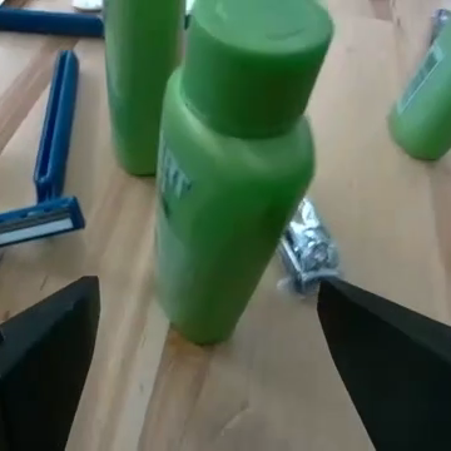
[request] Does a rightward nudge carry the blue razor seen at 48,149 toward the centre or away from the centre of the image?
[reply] toward the centre
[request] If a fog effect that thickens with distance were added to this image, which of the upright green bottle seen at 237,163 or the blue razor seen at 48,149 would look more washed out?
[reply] the blue razor
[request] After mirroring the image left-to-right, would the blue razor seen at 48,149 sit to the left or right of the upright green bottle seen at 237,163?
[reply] right
